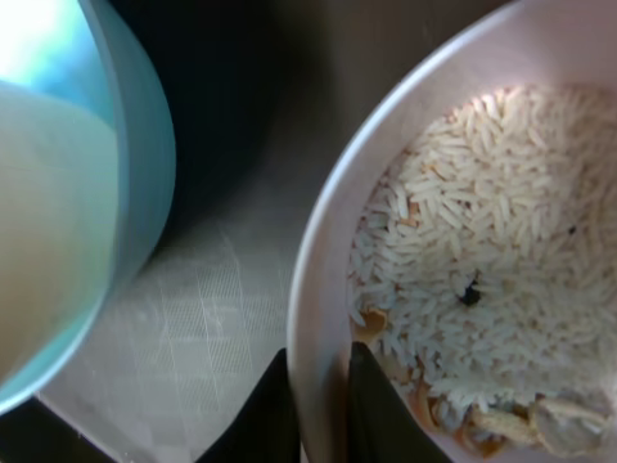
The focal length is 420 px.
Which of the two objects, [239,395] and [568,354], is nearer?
[568,354]

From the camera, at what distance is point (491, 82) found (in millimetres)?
99

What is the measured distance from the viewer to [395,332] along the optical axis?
112 mm

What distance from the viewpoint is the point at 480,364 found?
114 mm

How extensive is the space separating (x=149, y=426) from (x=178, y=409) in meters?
0.012

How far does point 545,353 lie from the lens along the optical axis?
0.368ft

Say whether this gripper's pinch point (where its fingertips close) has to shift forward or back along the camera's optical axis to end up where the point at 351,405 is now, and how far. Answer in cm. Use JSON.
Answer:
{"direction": "back", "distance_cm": 2.4}

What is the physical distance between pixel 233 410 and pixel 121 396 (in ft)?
0.125

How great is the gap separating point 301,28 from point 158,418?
12.8 centimetres

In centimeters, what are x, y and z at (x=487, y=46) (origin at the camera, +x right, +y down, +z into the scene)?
(4.0, -4.2, 9.2)

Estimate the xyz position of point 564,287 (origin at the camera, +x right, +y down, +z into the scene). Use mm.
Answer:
(68, 15, 109)

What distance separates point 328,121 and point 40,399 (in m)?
0.133

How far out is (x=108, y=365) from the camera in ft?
0.447

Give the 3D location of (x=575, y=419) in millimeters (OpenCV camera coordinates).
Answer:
(74, 53, 114)

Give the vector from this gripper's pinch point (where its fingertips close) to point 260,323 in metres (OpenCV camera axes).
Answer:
(-0.016, -0.007, 0.032)

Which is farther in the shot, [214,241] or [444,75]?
[214,241]

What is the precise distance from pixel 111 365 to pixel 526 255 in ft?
0.427

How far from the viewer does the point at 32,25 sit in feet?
0.380

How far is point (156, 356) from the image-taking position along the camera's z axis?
134 millimetres

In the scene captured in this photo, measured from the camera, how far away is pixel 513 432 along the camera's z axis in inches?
4.58

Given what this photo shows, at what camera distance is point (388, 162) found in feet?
0.346

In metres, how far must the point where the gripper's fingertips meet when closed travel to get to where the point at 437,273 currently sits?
0.044

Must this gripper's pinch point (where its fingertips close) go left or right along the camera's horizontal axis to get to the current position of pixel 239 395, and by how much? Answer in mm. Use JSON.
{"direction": "left", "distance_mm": 23}

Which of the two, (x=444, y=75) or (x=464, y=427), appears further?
(x=464, y=427)

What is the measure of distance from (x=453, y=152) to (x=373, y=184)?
21mm
